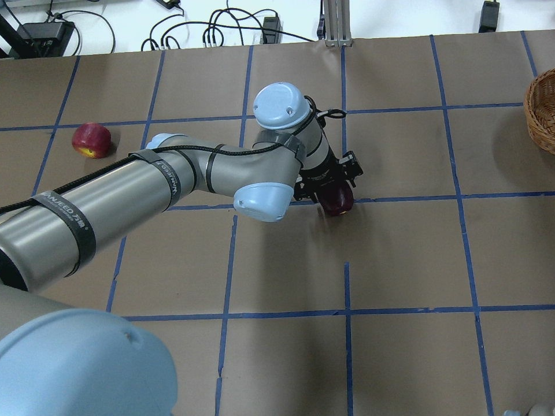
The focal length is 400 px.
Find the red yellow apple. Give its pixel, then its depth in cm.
(91, 140), 91.0 cm
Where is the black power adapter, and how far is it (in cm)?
(269, 37), 116.9 cm
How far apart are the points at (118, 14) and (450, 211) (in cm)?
120.9
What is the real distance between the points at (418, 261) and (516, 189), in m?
0.270
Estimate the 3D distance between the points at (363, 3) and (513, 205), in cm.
78.4
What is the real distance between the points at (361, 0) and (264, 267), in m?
0.893
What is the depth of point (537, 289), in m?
0.786
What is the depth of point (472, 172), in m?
0.898
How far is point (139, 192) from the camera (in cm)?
45.7
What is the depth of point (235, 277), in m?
0.828
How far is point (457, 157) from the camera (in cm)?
91.2
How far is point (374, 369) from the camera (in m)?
0.740
